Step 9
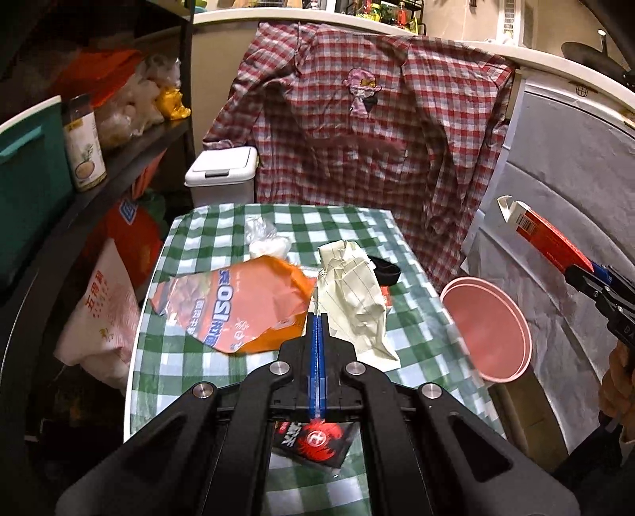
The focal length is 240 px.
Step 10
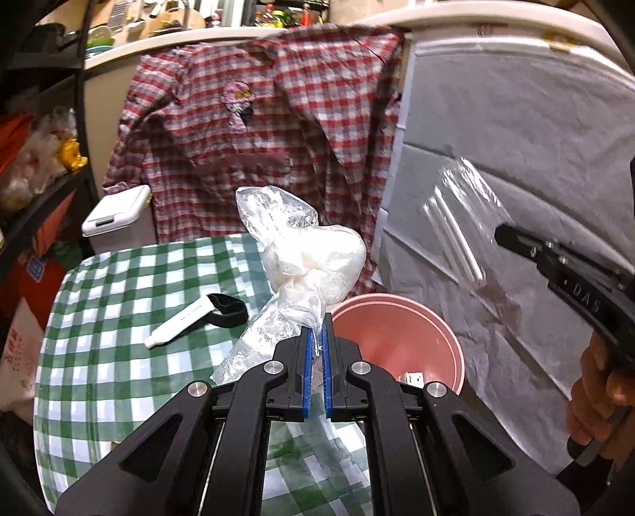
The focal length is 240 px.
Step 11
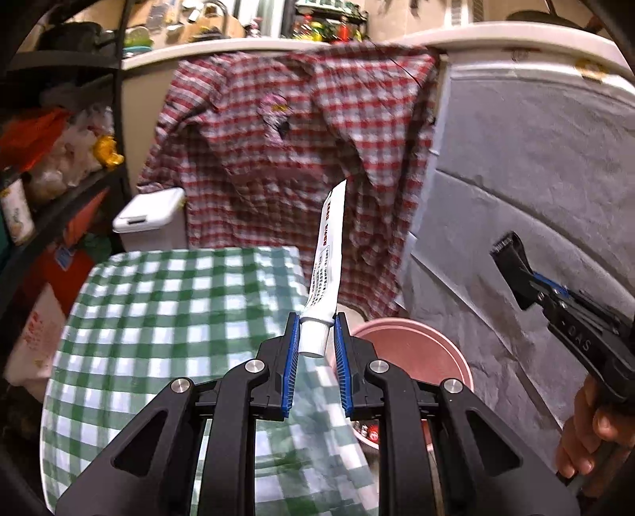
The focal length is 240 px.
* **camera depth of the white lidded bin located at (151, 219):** 52.8cm
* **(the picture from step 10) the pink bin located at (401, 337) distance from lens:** 46.0cm
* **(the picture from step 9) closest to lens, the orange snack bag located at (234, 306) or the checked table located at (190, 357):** the checked table
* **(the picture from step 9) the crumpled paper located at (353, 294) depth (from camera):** 13.9cm
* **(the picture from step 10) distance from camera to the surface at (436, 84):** 31.1cm
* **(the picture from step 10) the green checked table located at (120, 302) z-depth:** 30.3cm
